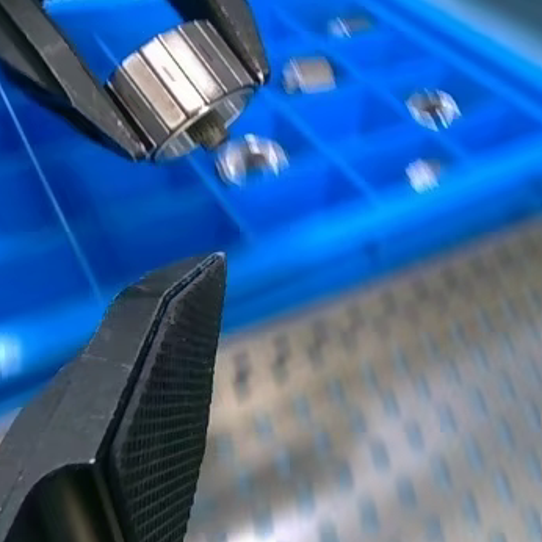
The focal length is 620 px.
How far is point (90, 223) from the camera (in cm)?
22.5
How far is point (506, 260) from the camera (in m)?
0.274
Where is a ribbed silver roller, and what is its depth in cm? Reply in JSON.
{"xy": [180, 85], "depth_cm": 14.4}
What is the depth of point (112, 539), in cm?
6.1
